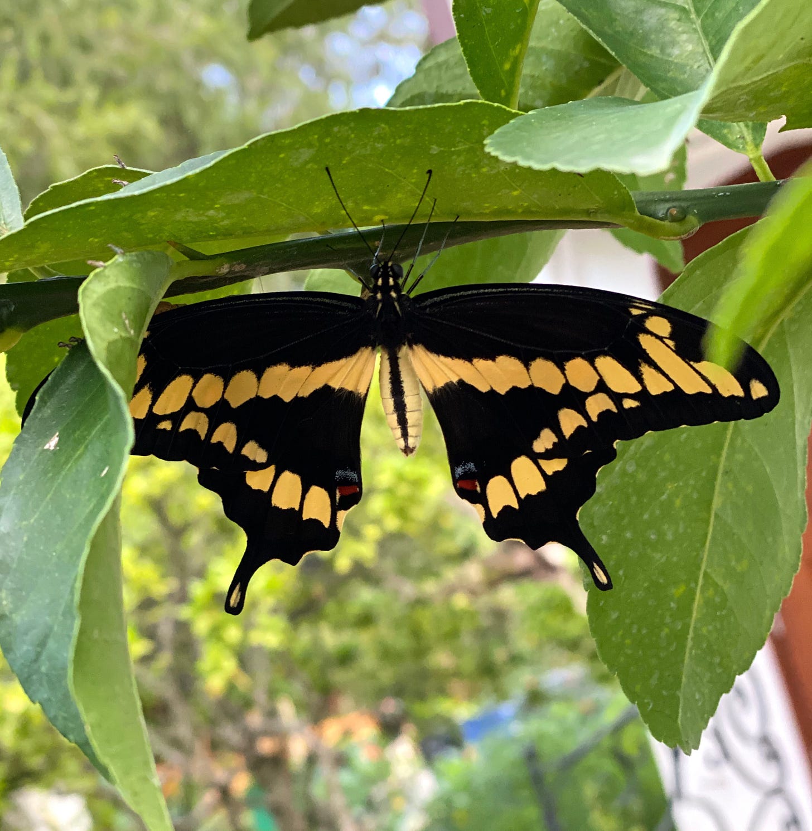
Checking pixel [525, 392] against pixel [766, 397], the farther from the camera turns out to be pixel [525, 392].
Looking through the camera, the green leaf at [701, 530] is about 0.213 meters away.
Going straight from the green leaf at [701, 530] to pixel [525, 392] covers 0.041 meters.
